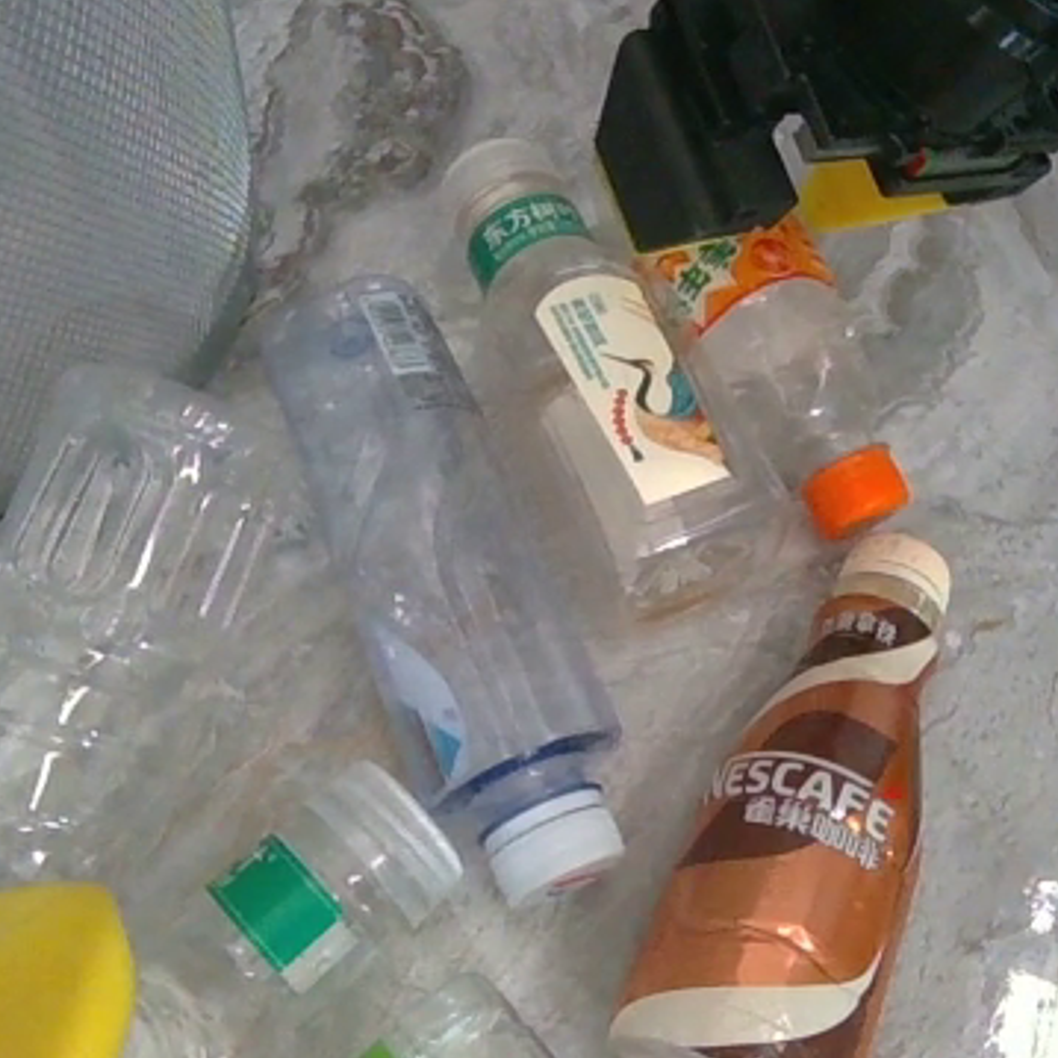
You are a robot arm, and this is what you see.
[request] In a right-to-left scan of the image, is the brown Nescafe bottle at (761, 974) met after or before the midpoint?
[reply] Before
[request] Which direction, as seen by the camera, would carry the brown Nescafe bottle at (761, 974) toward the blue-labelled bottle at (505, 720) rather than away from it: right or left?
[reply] Left
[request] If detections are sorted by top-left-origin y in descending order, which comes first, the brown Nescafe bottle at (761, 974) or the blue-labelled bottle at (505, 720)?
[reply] The brown Nescafe bottle
